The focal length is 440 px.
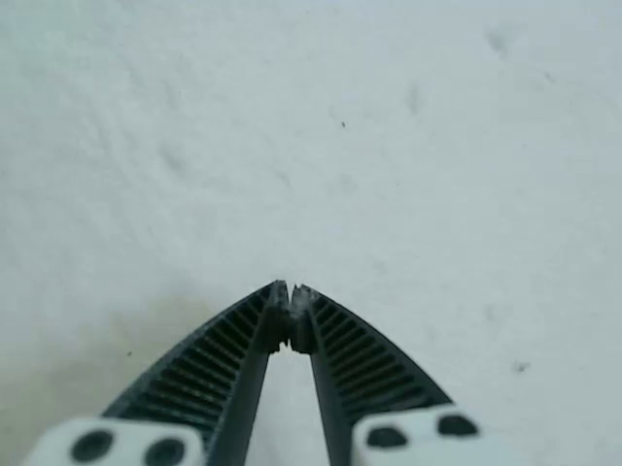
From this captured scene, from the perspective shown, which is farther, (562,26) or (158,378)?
(562,26)

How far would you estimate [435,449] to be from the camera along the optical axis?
7.4 cm

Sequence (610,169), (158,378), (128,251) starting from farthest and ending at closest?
(610,169)
(128,251)
(158,378)

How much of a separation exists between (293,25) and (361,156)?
84 millimetres

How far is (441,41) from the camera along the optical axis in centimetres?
26.4

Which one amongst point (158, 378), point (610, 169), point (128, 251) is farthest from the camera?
point (610, 169)

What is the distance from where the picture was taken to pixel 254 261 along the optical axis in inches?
8.40

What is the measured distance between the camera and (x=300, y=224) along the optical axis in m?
0.222

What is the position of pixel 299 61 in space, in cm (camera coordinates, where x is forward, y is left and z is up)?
(24.3, 0.3, 9.1)

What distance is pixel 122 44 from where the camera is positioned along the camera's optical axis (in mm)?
227

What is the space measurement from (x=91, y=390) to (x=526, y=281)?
22.0 centimetres

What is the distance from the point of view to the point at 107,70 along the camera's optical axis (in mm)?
222

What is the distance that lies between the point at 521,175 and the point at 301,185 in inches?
5.06

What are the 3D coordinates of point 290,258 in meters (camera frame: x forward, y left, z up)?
(0.217, 0.008, -0.016)

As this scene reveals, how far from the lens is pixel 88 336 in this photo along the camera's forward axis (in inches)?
7.58

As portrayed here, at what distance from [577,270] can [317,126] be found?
16.6 cm

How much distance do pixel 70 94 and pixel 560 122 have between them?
0.273 metres

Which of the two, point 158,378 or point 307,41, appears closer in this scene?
point 158,378

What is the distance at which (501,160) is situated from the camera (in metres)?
0.253

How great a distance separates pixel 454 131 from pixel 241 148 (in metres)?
0.121

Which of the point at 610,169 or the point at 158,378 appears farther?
the point at 610,169

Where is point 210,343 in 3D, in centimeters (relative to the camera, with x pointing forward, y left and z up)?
(10.6, 2.3, -2.8)

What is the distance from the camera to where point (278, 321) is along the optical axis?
0.414ft
